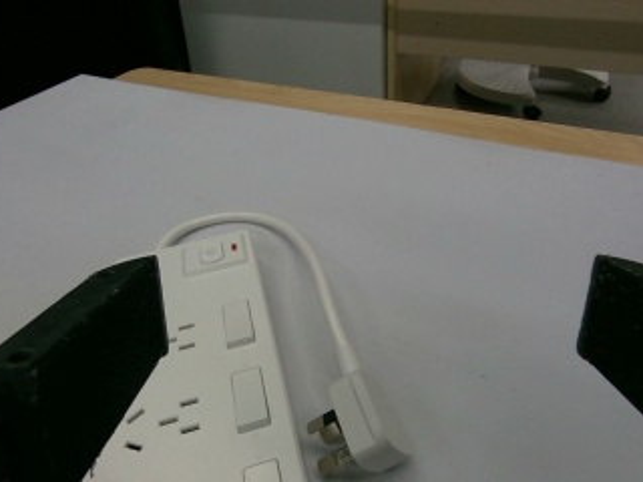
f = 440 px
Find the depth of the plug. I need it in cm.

16.7

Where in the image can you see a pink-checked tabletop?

No pink-checked tabletop in this image.

